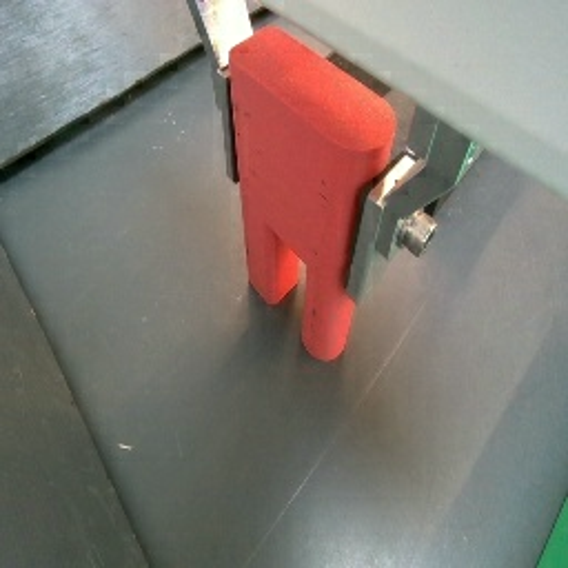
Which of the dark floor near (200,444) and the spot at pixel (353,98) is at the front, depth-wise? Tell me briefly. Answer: The spot at pixel (353,98).
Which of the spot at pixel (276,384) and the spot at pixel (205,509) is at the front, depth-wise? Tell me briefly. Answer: The spot at pixel (205,509).
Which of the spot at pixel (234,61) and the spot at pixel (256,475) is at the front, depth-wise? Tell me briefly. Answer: The spot at pixel (234,61).
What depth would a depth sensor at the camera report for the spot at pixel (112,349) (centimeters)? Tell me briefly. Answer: Roughly 18.4 cm.
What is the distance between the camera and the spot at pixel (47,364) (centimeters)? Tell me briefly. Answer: Somewhere near 16.8 cm.
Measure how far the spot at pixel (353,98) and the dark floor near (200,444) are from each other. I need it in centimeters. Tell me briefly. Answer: About 12.8 cm, straight-line.
